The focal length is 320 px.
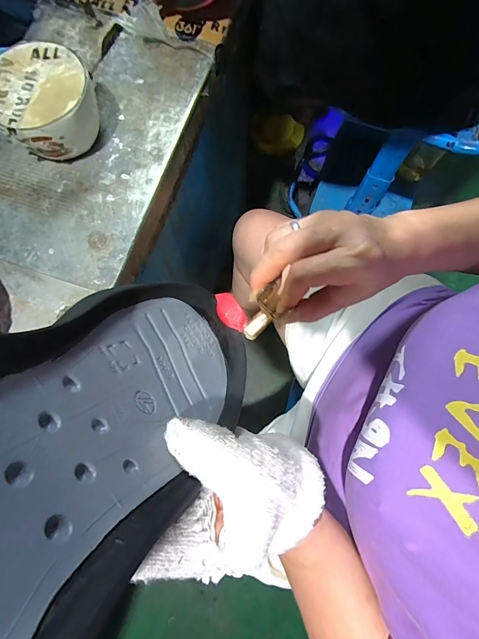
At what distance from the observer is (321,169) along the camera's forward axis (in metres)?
1.15

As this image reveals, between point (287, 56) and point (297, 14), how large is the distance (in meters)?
0.06

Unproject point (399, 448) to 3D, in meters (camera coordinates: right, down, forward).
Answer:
(0.110, 0.089, 0.221)

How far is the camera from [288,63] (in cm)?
49.5

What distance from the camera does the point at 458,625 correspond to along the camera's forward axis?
156mm

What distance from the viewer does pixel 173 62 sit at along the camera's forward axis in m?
0.41

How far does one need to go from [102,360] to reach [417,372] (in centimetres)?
21.6

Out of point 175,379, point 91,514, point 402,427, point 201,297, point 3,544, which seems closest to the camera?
point 3,544

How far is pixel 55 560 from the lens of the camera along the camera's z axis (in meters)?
0.10

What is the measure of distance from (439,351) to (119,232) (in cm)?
32.7

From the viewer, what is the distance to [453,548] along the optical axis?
17.1 cm

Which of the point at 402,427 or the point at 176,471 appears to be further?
the point at 402,427

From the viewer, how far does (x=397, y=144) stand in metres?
0.59

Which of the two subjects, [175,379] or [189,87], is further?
[189,87]

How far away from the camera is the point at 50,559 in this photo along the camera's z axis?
0.09 meters

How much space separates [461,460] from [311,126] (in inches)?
43.15

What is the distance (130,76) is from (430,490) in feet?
1.71

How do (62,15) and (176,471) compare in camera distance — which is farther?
(62,15)

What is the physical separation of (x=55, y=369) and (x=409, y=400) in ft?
0.74

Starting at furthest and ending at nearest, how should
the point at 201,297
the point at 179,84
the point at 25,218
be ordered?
the point at 179,84 → the point at 25,218 → the point at 201,297

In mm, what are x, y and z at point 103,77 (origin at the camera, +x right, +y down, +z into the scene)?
(-169, -301, 412)

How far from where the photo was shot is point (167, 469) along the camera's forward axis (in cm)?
15.4

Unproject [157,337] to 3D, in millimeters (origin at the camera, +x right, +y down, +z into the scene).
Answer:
(-55, 12, 215)
